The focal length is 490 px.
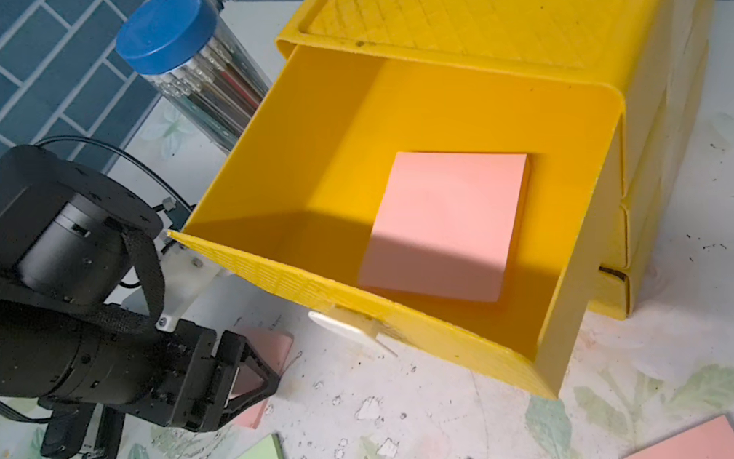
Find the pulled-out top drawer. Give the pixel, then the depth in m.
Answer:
(322,164), 0.318 m

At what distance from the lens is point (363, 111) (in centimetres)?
32.6

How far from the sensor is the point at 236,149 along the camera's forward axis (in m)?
0.28

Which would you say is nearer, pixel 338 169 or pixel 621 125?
pixel 621 125

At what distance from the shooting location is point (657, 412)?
0.30m

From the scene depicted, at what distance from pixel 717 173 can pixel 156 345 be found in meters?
0.44

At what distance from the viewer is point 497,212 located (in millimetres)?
239

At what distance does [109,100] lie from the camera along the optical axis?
0.81m

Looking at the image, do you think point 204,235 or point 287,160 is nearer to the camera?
point 204,235

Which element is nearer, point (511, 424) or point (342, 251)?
point (342, 251)

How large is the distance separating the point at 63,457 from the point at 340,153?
353mm

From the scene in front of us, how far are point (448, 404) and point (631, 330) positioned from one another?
0.498 ft

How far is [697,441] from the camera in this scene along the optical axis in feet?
0.88

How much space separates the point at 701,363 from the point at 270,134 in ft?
1.02

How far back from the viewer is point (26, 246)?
0.28 m

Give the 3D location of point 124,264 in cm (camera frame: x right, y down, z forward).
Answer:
(-12.6, 1.9, 31.3)

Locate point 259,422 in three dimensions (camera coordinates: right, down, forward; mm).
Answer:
(-85, 155, 449)

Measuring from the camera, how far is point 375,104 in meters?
0.32
